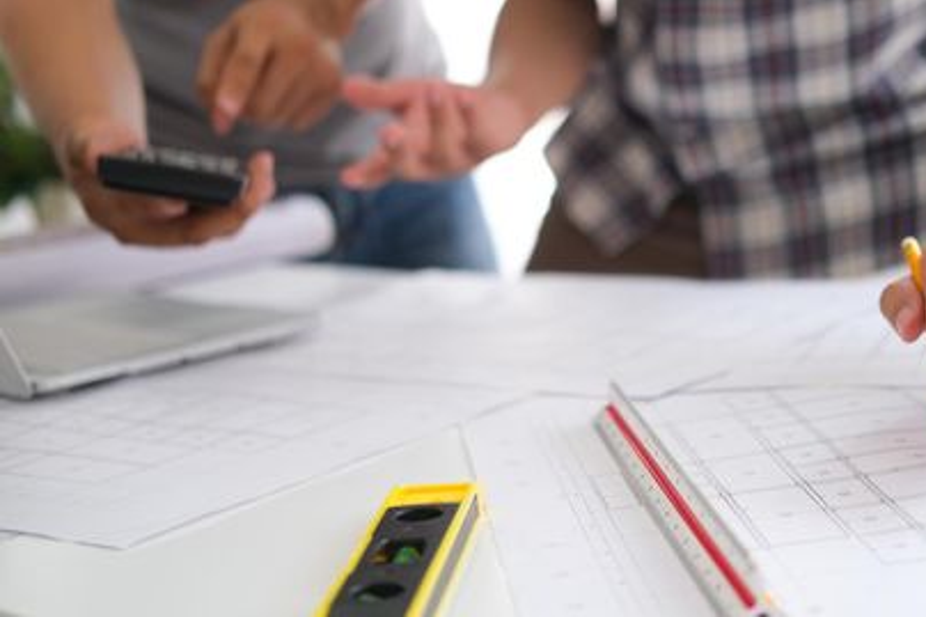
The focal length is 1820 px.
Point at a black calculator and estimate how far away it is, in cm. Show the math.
Pixel: (175, 175)
Opposite edges: (99, 166), (246, 182)
Apparent span = √((246 − 99)² + (182 − 166)²) = 148 px
True span ≈ 11.0 cm
Distance = focal length × true span ÷ apparent span = 1820 × 11.0 ÷ 148 = 135.3 cm
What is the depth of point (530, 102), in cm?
160.6
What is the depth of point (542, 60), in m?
1.657
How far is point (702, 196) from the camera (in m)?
1.695
